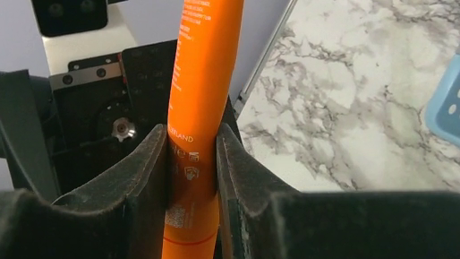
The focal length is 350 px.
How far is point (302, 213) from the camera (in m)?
0.033
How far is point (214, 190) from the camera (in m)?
0.130
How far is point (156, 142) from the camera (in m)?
0.119
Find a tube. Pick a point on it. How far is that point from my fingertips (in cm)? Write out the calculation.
Where the fingertips would meet: pixel (194, 132), depth ~ 14.9 cm
Tube: pixel (210, 23), depth ~ 11.3 cm
Forward = object depth - fingertip depth = 11.3 - 14.9 = -3.6 cm
Right of the fingertips ~ 0.7 cm
Down from the fingertips ~ -4.0 cm
Total distance = sqrt(forward**2 + right**2 + down**2) = sqrt((-3.6)**2 + 0.7**2 + (-4.0)**2) = 5.4 cm
